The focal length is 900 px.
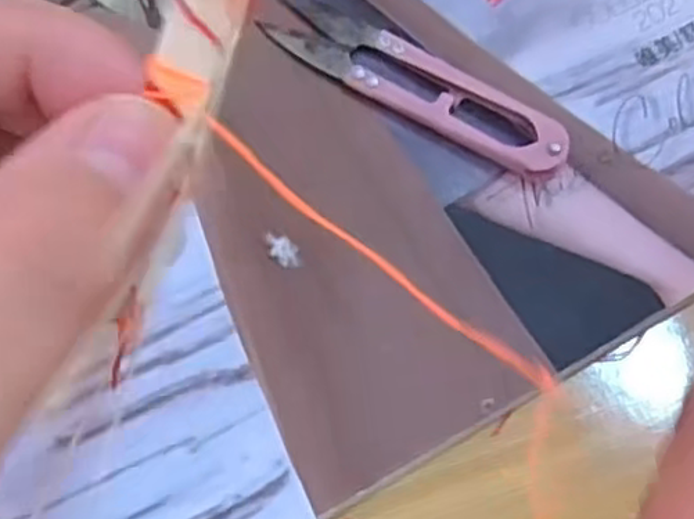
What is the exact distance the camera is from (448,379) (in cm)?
23.8

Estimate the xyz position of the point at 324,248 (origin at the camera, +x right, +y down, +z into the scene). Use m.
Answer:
(-0.006, -0.003, 0.254)

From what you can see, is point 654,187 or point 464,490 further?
point 654,187

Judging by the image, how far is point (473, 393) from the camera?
235 millimetres

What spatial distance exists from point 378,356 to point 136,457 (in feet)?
0.220

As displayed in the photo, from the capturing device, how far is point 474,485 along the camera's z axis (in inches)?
8.88

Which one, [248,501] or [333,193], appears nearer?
[248,501]

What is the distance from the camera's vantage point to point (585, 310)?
24.3 cm

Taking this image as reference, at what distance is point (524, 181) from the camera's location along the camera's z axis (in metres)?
0.260

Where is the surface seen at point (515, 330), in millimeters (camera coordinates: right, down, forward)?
(45, 19, 240)

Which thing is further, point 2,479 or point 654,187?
point 654,187

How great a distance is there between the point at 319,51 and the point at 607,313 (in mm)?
116

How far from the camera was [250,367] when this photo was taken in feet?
0.790

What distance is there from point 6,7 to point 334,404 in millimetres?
141

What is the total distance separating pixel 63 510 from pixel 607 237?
0.527ft

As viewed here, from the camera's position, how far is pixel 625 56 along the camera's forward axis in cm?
27.6

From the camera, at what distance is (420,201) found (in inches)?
10.15

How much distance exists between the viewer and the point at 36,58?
0.124 metres

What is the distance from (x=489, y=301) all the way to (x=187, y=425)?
86 millimetres

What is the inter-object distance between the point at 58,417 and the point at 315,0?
0.478 feet

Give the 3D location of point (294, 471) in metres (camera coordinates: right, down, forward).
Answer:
(-0.013, 0.054, 0.229)
